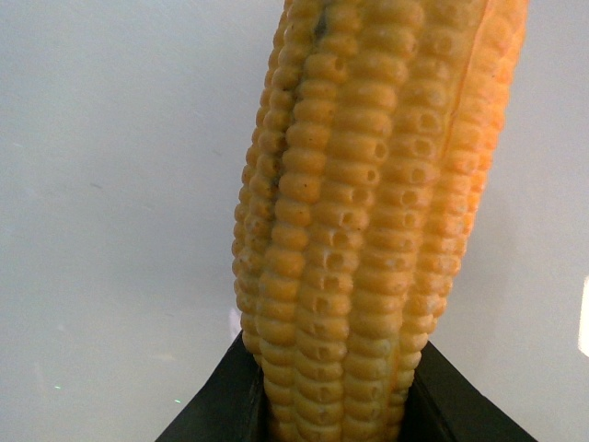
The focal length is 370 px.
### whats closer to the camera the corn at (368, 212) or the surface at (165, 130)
The corn at (368, 212), I think.

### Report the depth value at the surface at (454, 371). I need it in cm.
6.9 cm, roughly.

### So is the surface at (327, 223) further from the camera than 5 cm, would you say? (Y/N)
Y

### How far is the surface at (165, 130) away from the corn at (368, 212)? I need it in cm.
Just about 13.1 cm.

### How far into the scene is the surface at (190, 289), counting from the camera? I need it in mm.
It's 167 mm away.

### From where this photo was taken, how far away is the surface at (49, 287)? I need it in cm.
The camera is 16.9 cm from the surface at (49, 287).

